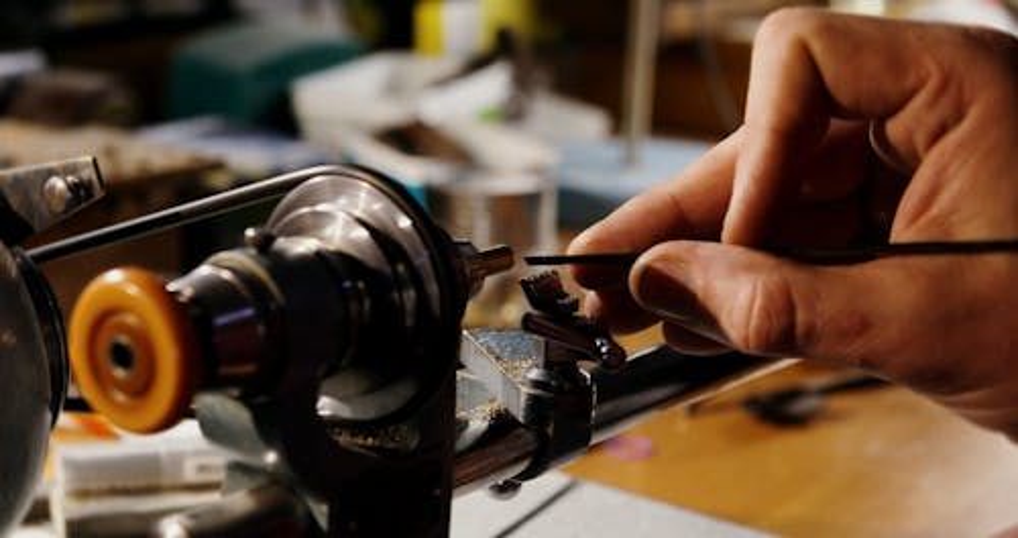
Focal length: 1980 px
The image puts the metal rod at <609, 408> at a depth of 20.6 inches.
